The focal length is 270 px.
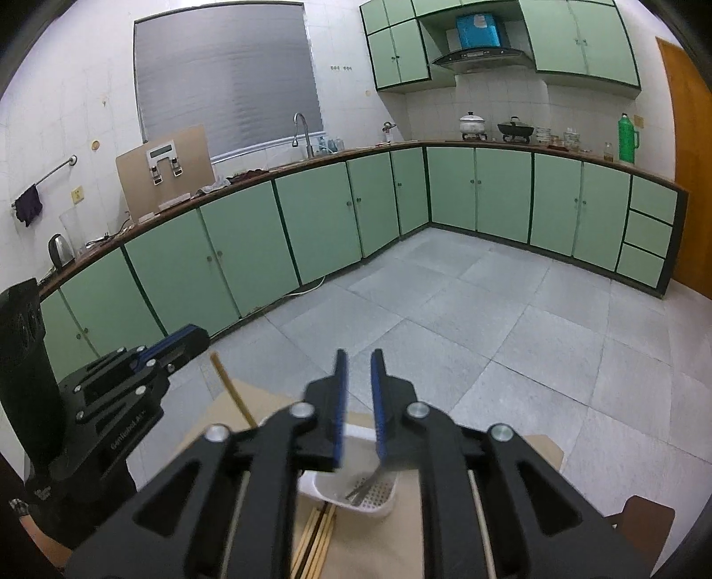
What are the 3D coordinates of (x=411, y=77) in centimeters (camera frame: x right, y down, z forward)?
(47.0, -187.7, 180.9)

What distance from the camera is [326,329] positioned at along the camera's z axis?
1.408m

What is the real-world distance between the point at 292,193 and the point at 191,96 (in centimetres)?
110.1

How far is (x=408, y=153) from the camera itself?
6.427ft

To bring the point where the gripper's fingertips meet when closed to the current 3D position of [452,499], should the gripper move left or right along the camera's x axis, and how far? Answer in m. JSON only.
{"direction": "right", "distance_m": 0.020}

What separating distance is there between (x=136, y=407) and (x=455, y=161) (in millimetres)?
2303

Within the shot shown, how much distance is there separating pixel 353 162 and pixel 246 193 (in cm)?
73.4

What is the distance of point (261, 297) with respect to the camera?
1.553 metres

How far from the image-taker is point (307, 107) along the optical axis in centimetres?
181.8

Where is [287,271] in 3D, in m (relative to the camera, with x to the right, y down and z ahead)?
(-0.425, -0.120, 1.617)

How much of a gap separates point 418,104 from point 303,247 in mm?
2074

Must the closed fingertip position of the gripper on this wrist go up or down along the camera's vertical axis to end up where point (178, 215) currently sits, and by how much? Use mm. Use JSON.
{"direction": "up", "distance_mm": 410}

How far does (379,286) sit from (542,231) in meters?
1.273

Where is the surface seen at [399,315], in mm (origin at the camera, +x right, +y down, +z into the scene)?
(220, 123, 1413)

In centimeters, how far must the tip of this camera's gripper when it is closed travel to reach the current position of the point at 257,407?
37.5

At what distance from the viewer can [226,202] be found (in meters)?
1.236

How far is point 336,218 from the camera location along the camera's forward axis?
1696 millimetres

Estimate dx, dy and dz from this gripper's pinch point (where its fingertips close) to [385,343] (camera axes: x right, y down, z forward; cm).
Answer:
(12.7, 20.3, 112.3)

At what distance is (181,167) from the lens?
3.839 ft

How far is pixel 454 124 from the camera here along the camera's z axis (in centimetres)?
217.4

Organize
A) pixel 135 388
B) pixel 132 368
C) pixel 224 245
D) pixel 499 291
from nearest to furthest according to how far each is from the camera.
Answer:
pixel 135 388 → pixel 132 368 → pixel 224 245 → pixel 499 291

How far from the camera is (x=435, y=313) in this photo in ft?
4.508

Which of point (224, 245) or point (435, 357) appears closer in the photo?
point (435, 357)

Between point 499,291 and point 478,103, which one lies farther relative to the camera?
point 478,103

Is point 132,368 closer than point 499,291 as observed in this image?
Yes

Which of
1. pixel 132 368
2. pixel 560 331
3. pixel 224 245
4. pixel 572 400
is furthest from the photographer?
pixel 224 245

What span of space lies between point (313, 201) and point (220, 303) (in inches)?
31.81
